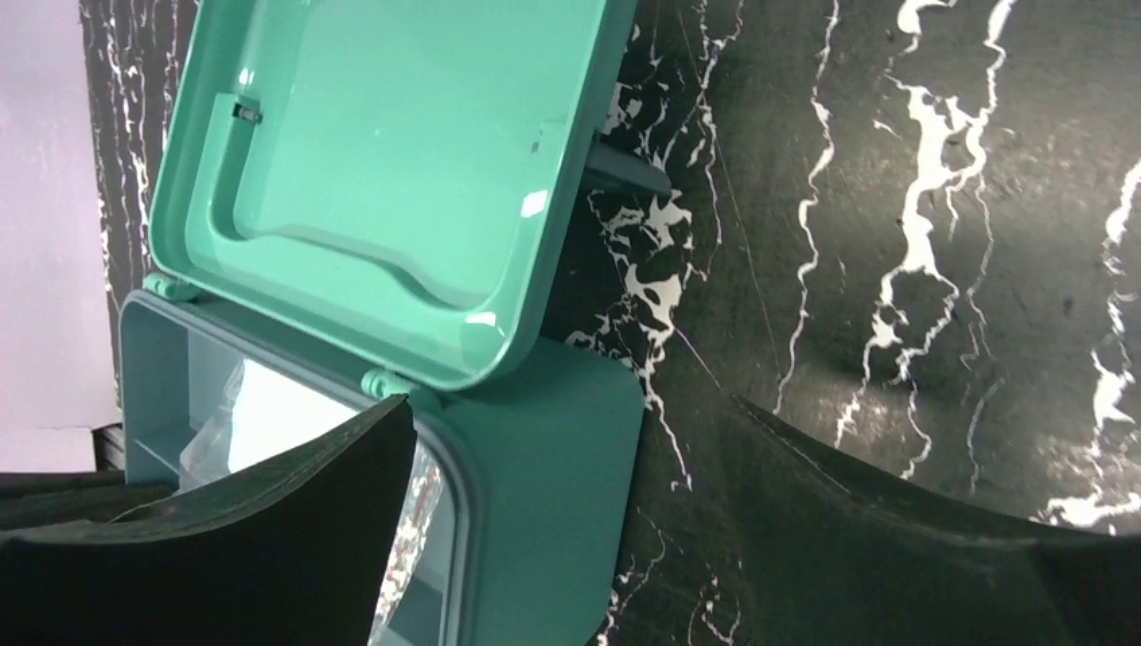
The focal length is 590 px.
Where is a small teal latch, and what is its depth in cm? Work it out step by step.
Position in the image: (164, 285)
Edge pixels: (146, 279), (194, 298)
Apparent size = √((194 − 146)² + (298 − 279)²) = 52 px
Actual size ≈ 2.2 cm
Depth = focal length × actual size / apparent size = 590 × 2.2 / 52 = 25.0 cm
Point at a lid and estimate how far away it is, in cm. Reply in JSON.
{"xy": [382, 131], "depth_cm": 22.0}
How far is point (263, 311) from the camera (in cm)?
21.8
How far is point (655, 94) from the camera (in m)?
0.246
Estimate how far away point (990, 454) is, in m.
0.199
